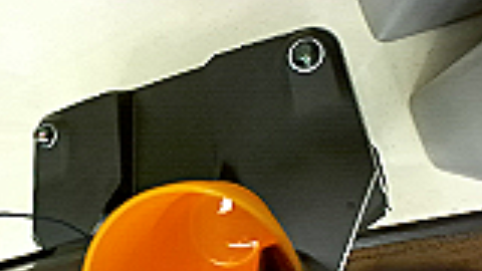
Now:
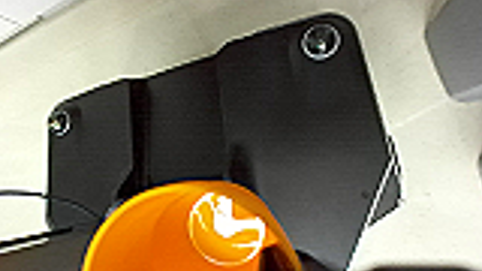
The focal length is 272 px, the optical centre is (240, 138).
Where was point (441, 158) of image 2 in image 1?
[426, 166]
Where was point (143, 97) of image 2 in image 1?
[131, 109]
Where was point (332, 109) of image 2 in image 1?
[318, 121]
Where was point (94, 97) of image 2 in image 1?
[83, 110]
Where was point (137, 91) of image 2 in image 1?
[125, 103]
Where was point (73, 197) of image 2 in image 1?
[60, 215]
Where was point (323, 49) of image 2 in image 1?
[308, 62]
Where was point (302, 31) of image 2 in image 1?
[288, 45]
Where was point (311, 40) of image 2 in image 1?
[296, 54]
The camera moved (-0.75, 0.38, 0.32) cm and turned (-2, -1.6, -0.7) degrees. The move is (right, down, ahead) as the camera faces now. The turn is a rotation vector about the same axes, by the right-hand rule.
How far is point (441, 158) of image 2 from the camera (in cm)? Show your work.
In image 1: (426, 166)
Lens distortion: small
Corrected for the turn = (426, 166) rotated by (2, 1.6, 0.7) degrees = (436, 159)
Disparity in x = 436 - 441 = -5 px, too small to triangulate
Depth ≈ 60.0 cm
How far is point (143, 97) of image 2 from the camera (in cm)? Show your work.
In image 1: (131, 109)
Lens distortion: small
Corrected for the turn = (131, 109) rotated by (2, 1.6, 0.7) degrees = (140, 98)
Disparity in x = 140 - 143 = -3 px, too small to triangulate
Depth ≈ 56.1 cm
